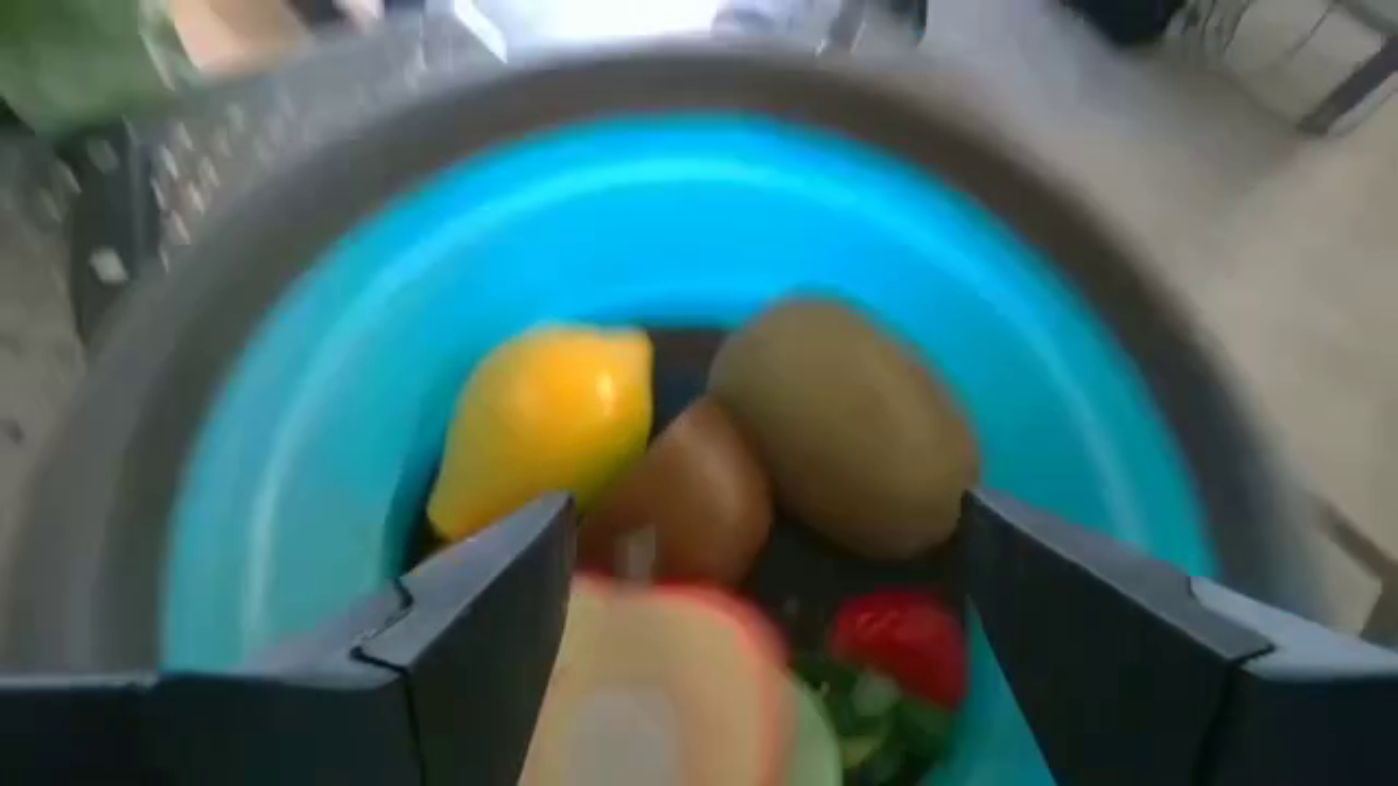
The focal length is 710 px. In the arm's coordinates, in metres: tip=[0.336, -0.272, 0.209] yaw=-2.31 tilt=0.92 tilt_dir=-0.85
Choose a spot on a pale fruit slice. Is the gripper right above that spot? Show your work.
Pale fruit slice: pixel (656, 695)
Going straight down, the gripper lands at: (735, 589)
Error right in the picture ≈ -0.016 m
Error up in the picture ≈ -0.023 m
Picture right, in the arm's axes = (cos(yaw), sin(yaw)) = (cos(-2.31), sin(-2.31)) = (-0.674, -0.739)
Picture up, in the arm's axes = (-sin(yaw), cos(yaw)) = (0.739, -0.674)
Move = error right × picture right + error up × picture up = -0.016 × (-0.674, -0.739) + (-0.023) × (0.739, -0.674) = (-0.006, 0.027) m
Goal = tip + move = (0.336, -0.272) + (-0.006, 0.027) = (0.330, -0.245) m
Distance to move = √((-0.006)² + 0.027²) = 0.028 m
Lined up (within 0.02 m)? 0.028 ≥ 0.02, so no
